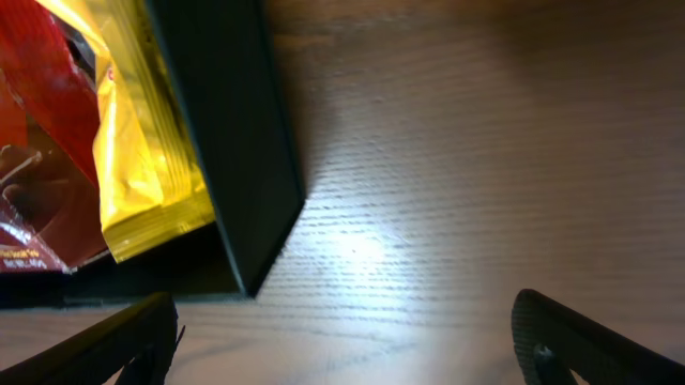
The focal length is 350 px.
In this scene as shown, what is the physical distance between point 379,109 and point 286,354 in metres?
0.176

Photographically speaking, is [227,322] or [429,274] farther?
[227,322]

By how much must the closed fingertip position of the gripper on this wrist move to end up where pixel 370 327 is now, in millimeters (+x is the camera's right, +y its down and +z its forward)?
(20, 51, 122)

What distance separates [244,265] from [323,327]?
125 millimetres

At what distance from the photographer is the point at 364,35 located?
15.4cm

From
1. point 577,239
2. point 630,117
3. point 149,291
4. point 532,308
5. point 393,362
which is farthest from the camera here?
point 393,362

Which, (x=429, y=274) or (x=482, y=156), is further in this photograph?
(x=429, y=274)

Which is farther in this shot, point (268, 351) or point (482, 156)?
point (268, 351)

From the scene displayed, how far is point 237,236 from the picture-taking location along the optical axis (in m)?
0.115

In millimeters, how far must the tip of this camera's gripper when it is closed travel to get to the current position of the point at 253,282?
40

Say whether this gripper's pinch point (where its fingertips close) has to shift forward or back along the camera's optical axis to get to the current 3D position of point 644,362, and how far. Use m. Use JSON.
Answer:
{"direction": "back", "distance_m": 0.038}

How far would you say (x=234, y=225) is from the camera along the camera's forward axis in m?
0.115

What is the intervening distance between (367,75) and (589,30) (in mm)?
92

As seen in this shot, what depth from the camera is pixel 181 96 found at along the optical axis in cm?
9.5

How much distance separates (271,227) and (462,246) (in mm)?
105

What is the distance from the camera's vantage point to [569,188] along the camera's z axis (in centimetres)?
16.7

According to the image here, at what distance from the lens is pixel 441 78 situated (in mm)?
156

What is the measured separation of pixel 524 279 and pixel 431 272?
1.97 inches

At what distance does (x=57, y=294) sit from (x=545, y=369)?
0.167m

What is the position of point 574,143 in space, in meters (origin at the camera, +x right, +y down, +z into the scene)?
(0.108, -0.022, 0.159)

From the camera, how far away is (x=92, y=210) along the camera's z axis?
124mm

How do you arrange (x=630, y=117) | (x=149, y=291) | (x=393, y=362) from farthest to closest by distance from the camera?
(x=393, y=362)
(x=630, y=117)
(x=149, y=291)

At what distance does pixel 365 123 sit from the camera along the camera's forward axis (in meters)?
0.169

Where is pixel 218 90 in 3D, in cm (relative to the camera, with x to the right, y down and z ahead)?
(-3.9, -3.3, 11.3)

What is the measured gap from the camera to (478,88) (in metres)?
0.156

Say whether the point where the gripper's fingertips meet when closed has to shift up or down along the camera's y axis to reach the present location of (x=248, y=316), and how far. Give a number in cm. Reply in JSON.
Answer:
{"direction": "down", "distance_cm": 4.8}

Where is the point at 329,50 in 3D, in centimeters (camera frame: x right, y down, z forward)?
(-0.5, -6.4, 15.8)
